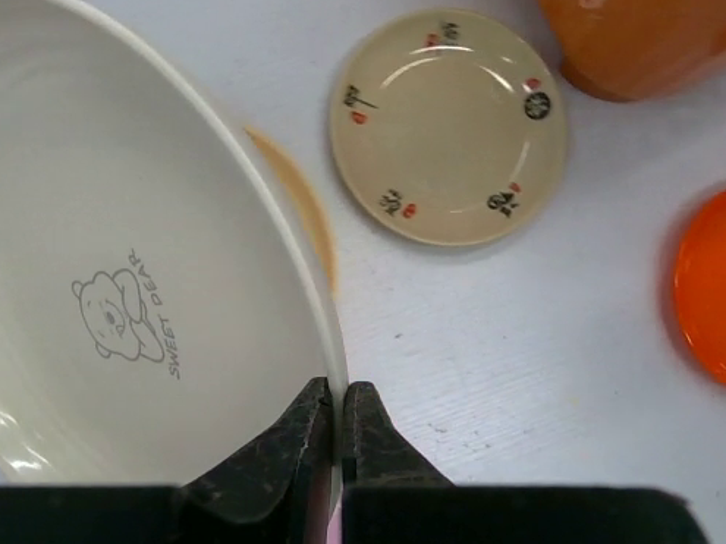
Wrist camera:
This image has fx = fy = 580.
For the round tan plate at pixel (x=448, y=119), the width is 15.1 cm.
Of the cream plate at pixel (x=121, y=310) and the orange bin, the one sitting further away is the orange bin.
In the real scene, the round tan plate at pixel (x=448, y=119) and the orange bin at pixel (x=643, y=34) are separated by 12.1 cm, point to point.
